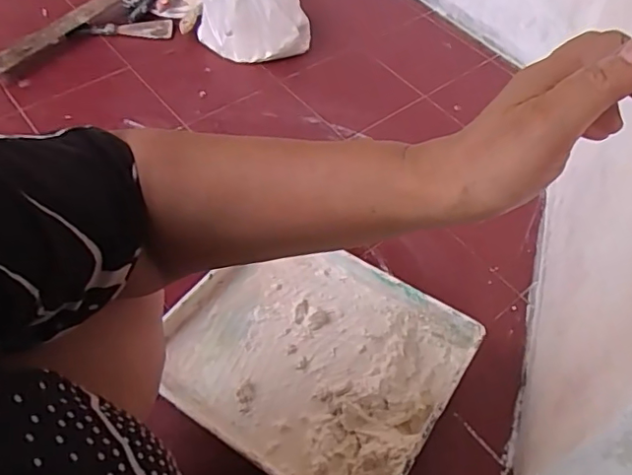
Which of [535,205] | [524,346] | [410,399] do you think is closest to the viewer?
[410,399]

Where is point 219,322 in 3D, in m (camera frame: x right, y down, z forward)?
(-0.122, 0.109, 0.746)

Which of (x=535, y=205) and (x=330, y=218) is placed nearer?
(x=330, y=218)

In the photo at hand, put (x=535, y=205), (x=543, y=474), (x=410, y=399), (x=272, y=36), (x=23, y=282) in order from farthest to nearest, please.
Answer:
(x=272, y=36) > (x=535, y=205) > (x=410, y=399) > (x=543, y=474) > (x=23, y=282)

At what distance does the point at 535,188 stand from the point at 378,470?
0.464 metres

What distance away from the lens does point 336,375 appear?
70.3cm

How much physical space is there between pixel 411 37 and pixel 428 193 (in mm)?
972

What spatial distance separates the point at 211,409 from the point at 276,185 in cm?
45.5

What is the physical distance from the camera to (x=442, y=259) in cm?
84.8

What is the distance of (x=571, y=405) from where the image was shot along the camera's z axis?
0.531 metres

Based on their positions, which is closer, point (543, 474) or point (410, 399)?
point (543, 474)

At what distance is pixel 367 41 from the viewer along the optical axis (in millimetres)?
1110

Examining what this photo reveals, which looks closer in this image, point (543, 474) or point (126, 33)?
point (543, 474)

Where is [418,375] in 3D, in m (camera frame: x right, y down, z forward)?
(0.134, 0.176, 0.702)

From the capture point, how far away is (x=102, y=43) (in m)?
1.070

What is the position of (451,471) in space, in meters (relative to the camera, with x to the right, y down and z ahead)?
(0.164, 0.279, 0.659)

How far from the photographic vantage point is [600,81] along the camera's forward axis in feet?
0.699

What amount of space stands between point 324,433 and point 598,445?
0.310 m

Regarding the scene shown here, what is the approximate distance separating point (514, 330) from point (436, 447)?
0.656ft

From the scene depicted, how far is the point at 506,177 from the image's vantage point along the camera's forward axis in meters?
0.229

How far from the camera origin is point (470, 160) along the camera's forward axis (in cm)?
23.9

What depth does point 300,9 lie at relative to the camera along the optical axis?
1.052 metres

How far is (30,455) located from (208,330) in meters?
0.487
